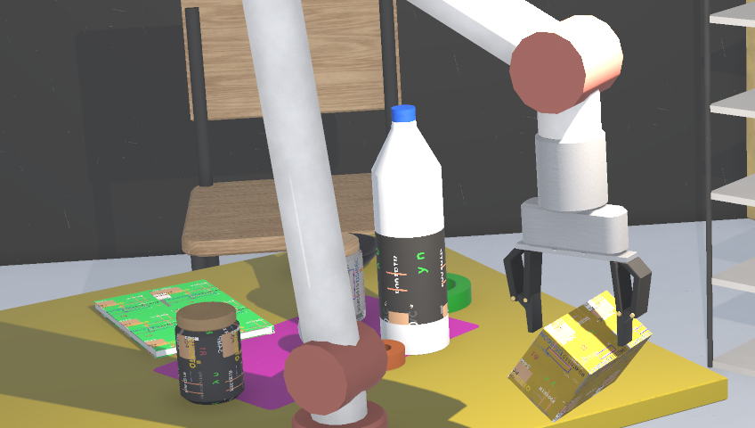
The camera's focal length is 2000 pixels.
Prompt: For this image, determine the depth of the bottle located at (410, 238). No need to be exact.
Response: approximately 2.5 metres

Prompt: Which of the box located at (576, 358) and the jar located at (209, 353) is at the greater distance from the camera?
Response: the jar

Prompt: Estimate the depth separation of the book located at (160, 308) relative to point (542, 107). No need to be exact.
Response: approximately 0.8 metres

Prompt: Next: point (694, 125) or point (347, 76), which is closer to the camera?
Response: point (347, 76)

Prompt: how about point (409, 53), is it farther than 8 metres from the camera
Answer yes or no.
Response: no

